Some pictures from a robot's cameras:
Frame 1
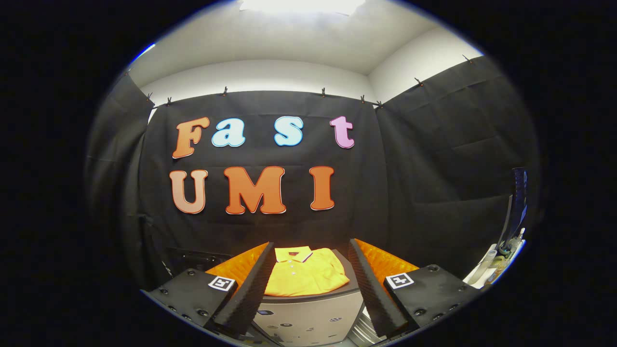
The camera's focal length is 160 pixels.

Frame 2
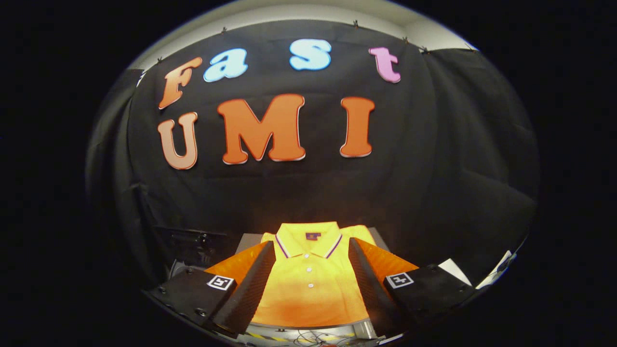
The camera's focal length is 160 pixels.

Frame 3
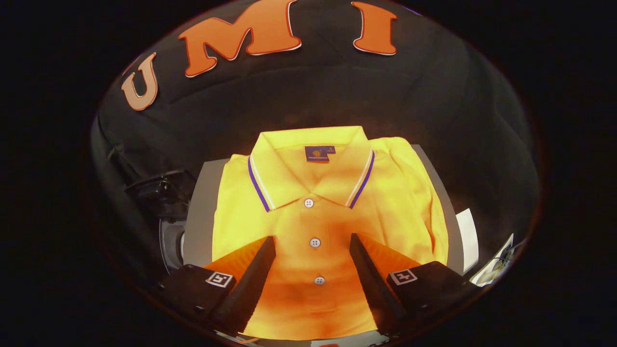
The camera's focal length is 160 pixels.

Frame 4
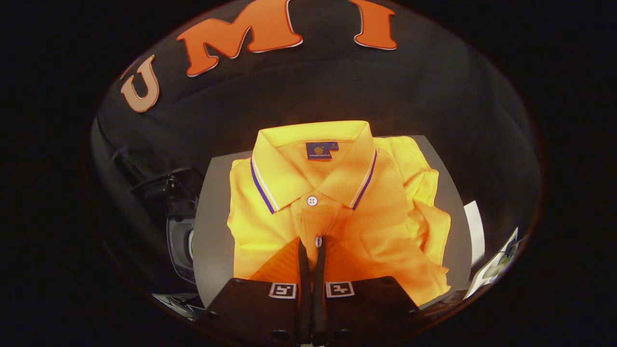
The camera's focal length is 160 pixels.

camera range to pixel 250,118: 52.1 cm.
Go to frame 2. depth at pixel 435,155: 75.9 cm.
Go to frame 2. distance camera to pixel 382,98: 64.7 cm.
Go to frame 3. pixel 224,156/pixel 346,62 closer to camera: Pixel 346,62.
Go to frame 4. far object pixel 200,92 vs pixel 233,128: Pixel 233,128.
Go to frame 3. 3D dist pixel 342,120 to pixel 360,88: 17.1 cm.
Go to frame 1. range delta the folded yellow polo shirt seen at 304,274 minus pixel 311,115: -73.3 cm.
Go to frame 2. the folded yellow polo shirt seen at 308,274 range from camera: 24.2 cm.
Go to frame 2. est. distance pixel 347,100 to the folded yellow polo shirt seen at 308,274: 75.8 cm.
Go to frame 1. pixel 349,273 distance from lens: 39.5 cm.
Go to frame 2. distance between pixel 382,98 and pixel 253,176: 79.6 cm.
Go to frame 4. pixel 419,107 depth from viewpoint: 53.4 cm.
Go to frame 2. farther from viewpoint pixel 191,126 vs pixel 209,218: Pixel 209,218.
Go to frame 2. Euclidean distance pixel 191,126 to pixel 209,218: 59.7 cm.
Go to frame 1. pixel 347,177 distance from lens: 111.3 cm.
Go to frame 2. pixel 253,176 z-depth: 69.6 cm.
